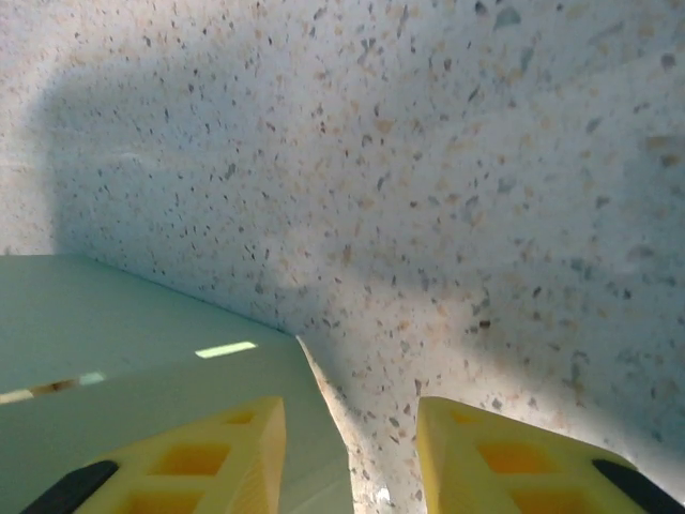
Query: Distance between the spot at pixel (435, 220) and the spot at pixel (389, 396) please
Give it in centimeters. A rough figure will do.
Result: 5
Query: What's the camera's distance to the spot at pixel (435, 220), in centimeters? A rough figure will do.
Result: 11
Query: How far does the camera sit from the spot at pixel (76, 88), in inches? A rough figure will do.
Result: 9
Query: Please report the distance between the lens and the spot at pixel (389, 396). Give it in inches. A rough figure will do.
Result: 5
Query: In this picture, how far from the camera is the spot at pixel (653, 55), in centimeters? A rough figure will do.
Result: 8
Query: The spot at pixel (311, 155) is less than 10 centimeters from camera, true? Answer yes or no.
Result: no
